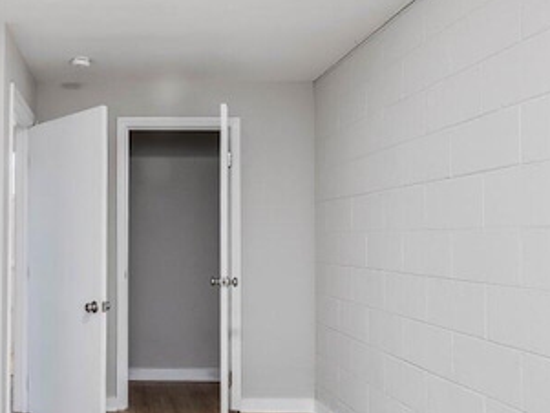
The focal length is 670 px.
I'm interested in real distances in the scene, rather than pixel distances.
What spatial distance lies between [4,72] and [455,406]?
2600 mm

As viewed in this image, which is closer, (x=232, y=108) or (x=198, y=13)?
(x=198, y=13)

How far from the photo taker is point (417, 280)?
10.2 ft

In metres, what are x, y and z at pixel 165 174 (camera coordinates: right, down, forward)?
(-0.98, -0.28, 5.83)

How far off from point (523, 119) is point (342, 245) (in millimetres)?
1946

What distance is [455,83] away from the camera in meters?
2.81

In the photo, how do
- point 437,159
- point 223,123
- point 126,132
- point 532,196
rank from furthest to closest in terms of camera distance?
point 126,132
point 223,123
point 437,159
point 532,196

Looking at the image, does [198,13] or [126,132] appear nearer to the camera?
[198,13]

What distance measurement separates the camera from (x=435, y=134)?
2966mm

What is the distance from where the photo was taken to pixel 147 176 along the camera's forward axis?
5.79 meters

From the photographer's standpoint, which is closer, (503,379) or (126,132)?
(503,379)

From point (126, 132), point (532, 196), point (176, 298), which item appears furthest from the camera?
point (176, 298)

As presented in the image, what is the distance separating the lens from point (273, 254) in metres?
4.71

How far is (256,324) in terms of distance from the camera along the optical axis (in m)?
4.66

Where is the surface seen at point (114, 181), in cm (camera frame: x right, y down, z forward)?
(-112, -17, 454)

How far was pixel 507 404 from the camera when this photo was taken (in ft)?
7.88

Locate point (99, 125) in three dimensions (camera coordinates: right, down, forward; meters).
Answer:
(-1.00, -0.46, 3.70)

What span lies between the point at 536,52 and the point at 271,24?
1524mm

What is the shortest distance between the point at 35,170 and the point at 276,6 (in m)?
1.93

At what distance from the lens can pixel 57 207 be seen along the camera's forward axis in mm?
3960

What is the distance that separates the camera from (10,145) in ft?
11.0

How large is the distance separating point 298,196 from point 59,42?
197cm

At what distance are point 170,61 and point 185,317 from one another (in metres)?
2.52
